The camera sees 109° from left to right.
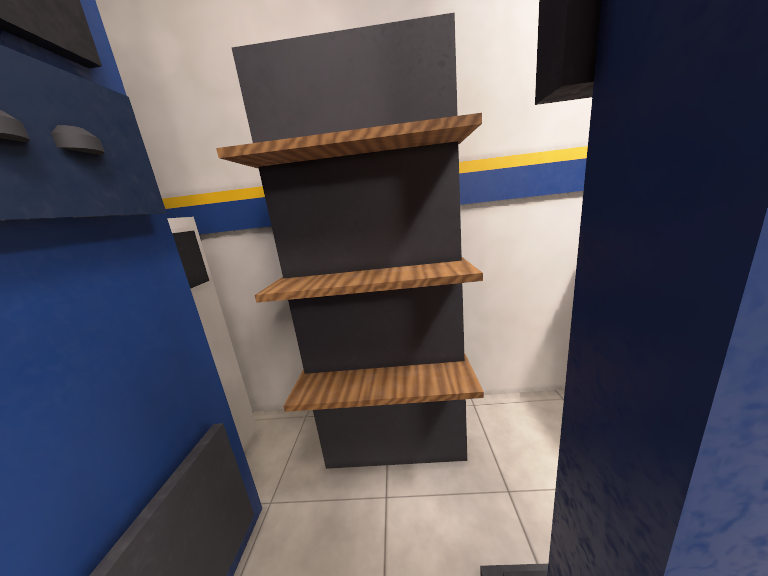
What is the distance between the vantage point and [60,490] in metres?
0.618

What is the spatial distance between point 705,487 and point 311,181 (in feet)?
4.101

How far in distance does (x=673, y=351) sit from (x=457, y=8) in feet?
5.793

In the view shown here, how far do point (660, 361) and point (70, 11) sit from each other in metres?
1.459

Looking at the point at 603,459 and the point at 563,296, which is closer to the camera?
the point at 603,459

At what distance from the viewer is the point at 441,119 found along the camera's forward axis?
0.836 metres

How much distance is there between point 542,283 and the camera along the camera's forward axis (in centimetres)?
174.1

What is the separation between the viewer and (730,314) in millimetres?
290

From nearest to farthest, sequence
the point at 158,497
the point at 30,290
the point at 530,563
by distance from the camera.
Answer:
the point at 30,290 < the point at 158,497 < the point at 530,563

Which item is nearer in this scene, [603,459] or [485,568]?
[603,459]

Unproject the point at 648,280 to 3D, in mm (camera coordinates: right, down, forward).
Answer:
(368, -10, 382)

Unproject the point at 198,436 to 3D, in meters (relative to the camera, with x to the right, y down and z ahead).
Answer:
(-0.694, 0.556, 1.026)

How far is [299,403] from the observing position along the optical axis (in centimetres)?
117.1

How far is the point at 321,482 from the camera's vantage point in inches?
58.65

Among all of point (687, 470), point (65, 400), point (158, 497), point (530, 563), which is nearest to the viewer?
point (687, 470)

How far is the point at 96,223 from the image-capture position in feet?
2.448

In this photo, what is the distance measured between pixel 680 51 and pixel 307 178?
104.6 cm

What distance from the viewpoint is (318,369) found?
137.6 cm

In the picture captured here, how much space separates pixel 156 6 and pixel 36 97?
1.354m

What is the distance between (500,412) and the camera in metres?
1.823

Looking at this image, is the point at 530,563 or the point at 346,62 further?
the point at 530,563

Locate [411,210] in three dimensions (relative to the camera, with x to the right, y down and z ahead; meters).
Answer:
(0.114, -0.322, 1.137)

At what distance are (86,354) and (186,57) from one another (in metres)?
1.602
